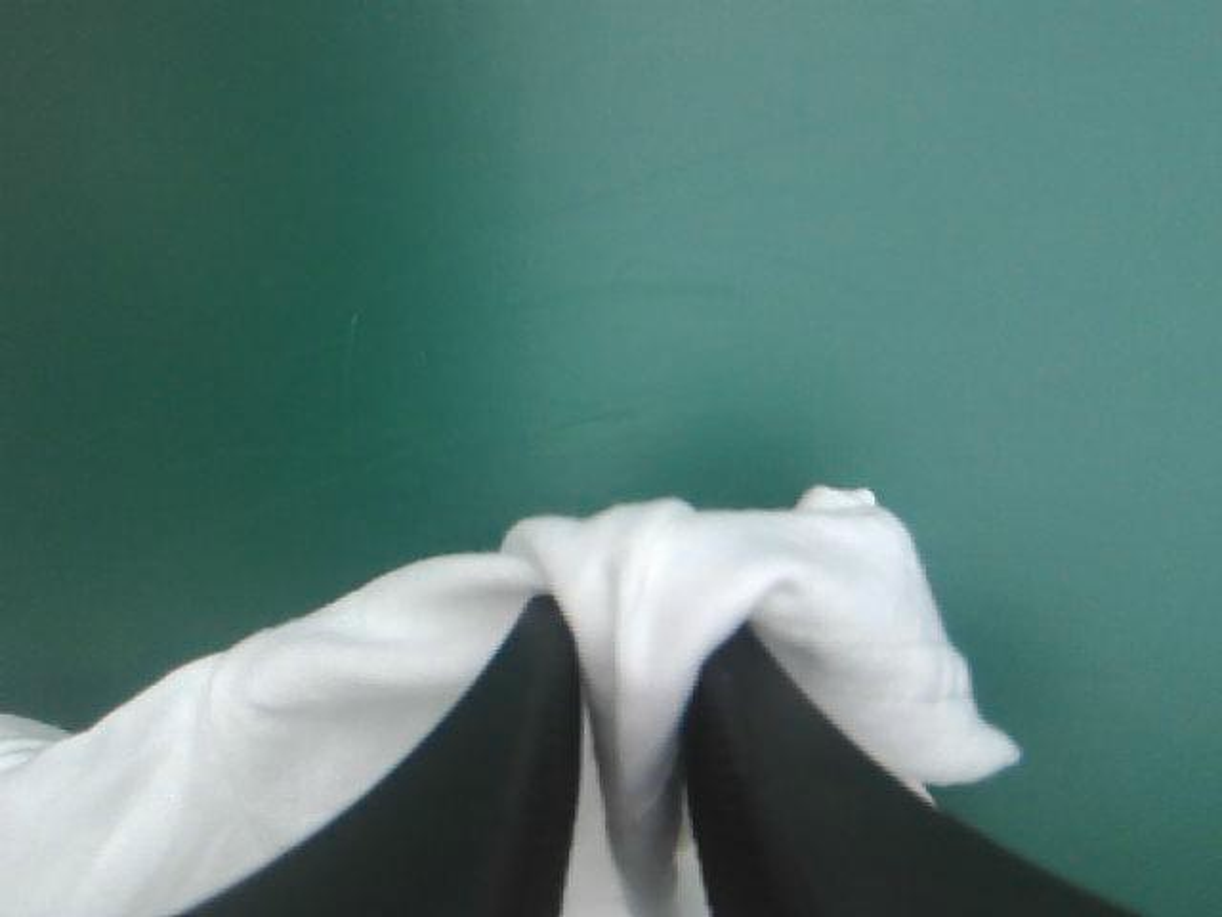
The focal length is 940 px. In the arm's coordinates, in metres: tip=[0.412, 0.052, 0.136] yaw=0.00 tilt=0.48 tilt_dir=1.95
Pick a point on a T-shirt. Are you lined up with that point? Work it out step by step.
T-shirt: pixel (669, 575)
Spot straight below the gripper: (619, 662)
Error right in the image ≈ 0.008 m
Error up in the image ≈ 0.012 m
Image right, in the arm's axes = (cos(yaw), sin(yaw)) = (cos(0.00), sin(0.00)) = (1.000, 0.000)
Image up, in the arm's axes = (-sin(yaw), cos(yaw)) = (0.000, 1.000)
Move = error right · image right + error up · image up = 0.008 · (1.000, 0.000) + 0.012 · (0.000, 1.000) = (0.008, 0.012) m
New position = tip + move = (0.412, 0.052) + (0.008, 0.012) = (0.420, 0.064) m
Length of the move = √(0.008² + 0.012²) = 0.014 m
Lined up (within 0.02 m)? 0.014 < 0.02, so yes
